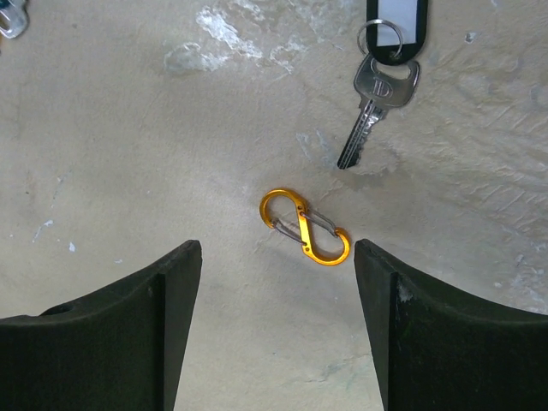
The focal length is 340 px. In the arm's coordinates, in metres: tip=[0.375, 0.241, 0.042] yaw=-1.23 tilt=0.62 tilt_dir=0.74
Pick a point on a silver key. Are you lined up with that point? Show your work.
Silver key: pixel (383, 93)
Spot straight below the gripper: (292, 223)
Gap right in the picture ≈ 0.039 m
Gap up in the picture ≈ 0.063 m
Picture right, in the arm's axes = (cos(yaw), sin(yaw)) = (cos(-1.23), sin(-1.23)) = (0.334, -0.942)
Picture up, in the arm's axes = (-sin(yaw), cos(yaw)) = (0.942, 0.334)
Move = gap right × picture right + gap up × picture up = 0.039 × (0.334, -0.942) + 0.063 × (0.942, 0.334) = (0.072, -0.016) m
Goal = tip + move = (0.375, 0.241) + (0.072, -0.016) = (0.447, 0.225) m
Distance to move = √(0.072² + (-0.016)²) = 0.074 m
Lined up (within 0.02 m)? 0.074 ≥ 0.02, so no
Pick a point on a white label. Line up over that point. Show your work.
White label: pixel (404, 14)
Spot straight below the gripper: (292, 223)
Gap right in the picture ≈ 0.045 m
Gap up in the picture ≈ 0.092 m
Picture right, in the arm's axes = (cos(yaw), sin(yaw)) = (cos(-1.23), sin(-1.23)) = (0.334, -0.942)
Picture up, in the arm's axes = (-sin(yaw), cos(yaw)) = (0.942, 0.334)
Move = gap right × picture right + gap up × picture up = 0.045 × (0.334, -0.942) + 0.092 × (0.942, 0.334) = (0.102, -0.012) m
Goal = tip + move = (0.375, 0.241) + (0.102, -0.012) = (0.477, 0.229) m
Distance to move = √(0.102² + (-0.012)²) = 0.103 m
Already lined up (within 0.02 m)? 0.103 ≥ 0.02, so no
